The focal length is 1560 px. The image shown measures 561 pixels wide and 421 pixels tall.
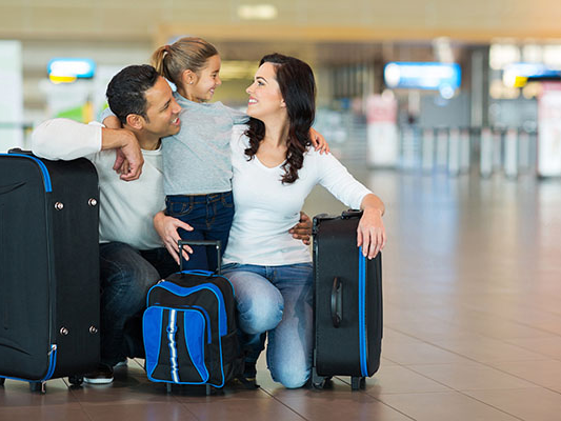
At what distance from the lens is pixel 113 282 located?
5.24 metres

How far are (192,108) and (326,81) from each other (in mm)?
34044

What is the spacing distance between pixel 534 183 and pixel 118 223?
20.5 m

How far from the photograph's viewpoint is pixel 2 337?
16.6 ft

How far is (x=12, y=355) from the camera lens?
5038mm

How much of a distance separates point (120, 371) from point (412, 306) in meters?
2.78

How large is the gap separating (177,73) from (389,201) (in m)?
14.0

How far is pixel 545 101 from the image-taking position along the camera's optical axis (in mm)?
26488

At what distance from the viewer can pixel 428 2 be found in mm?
29165

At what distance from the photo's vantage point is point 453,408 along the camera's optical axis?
16.1 ft

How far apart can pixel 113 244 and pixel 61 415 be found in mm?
862

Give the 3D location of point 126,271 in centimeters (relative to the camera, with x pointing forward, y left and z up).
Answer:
(520, 51, -20)

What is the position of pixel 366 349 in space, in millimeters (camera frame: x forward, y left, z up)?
(5131, -284, -459)

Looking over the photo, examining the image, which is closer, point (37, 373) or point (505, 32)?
point (37, 373)

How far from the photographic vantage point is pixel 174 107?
5.22m

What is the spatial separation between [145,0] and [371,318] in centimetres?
2294

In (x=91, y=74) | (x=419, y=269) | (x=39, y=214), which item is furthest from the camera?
(x=91, y=74)

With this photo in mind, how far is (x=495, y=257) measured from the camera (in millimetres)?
11273

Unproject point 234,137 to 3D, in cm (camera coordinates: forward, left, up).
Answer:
(549, 16, 26)

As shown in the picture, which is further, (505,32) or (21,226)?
(505,32)

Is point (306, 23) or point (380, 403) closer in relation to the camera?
point (380, 403)

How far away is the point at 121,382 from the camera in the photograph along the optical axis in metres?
5.40

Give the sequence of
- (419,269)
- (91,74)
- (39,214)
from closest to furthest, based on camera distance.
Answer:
(39,214) < (419,269) < (91,74)
